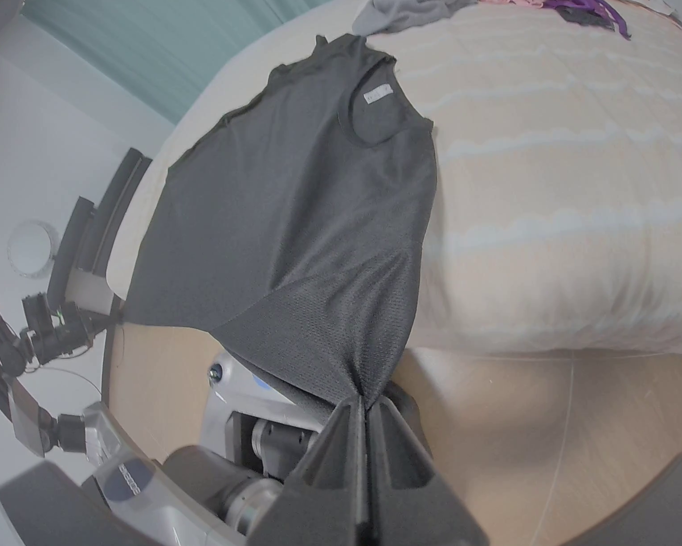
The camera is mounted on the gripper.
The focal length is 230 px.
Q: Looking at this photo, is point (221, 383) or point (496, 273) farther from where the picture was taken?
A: Point (221, 383)
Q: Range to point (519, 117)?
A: 13.8 centimeters
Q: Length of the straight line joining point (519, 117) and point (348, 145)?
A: 15.8 centimeters
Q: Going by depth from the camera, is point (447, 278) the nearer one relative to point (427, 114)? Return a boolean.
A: True
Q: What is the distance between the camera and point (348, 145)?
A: 20.7 centimeters
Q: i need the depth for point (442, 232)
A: 14.4 centimeters
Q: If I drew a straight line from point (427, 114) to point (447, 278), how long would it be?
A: 16.1 centimeters
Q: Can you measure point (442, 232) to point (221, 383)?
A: 48.4 centimeters
